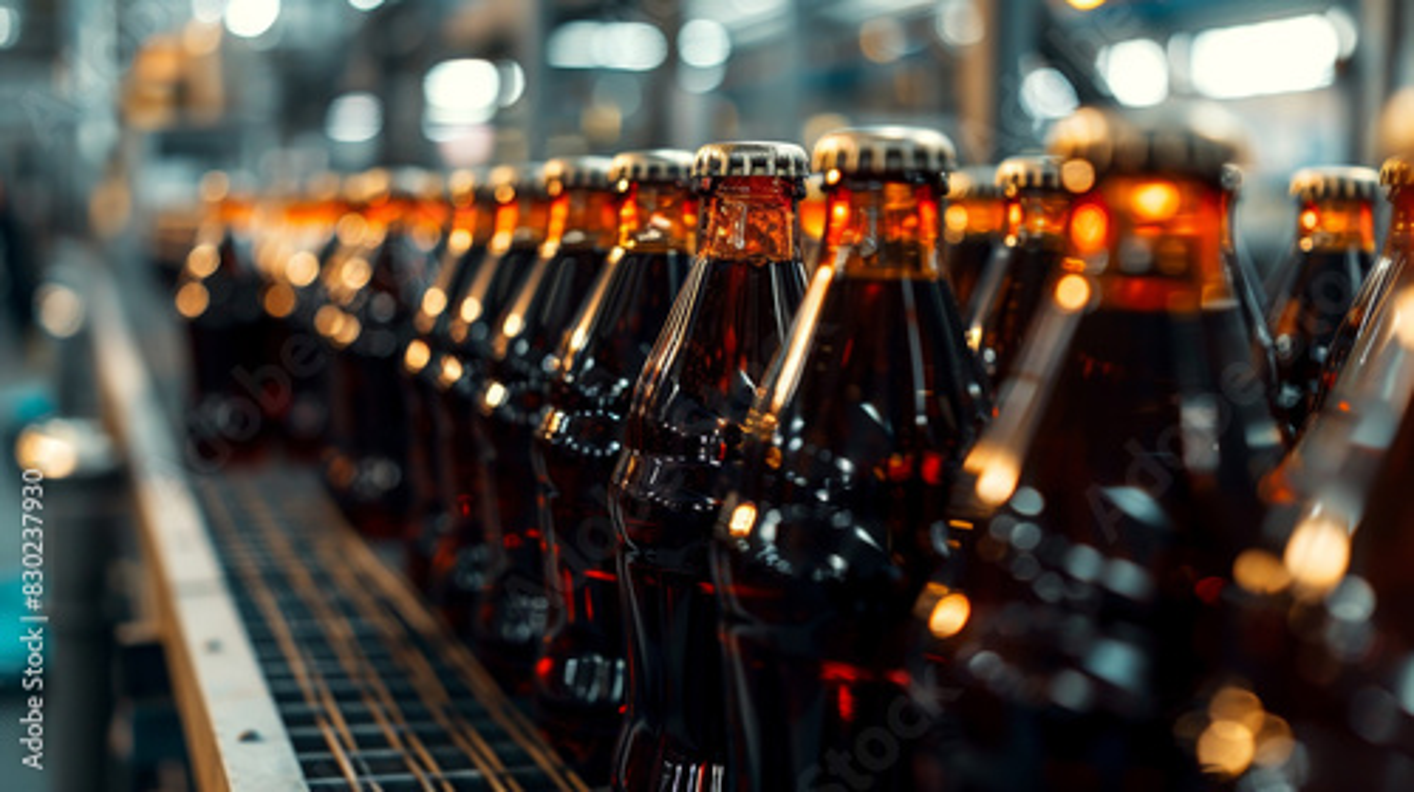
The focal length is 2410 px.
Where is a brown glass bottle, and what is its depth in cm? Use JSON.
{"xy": [595, 456], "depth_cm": 65.9}
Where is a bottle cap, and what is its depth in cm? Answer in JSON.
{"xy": [1152, 142], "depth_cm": 43.2}
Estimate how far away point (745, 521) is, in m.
0.522
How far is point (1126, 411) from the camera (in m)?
0.453
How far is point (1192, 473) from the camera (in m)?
0.447
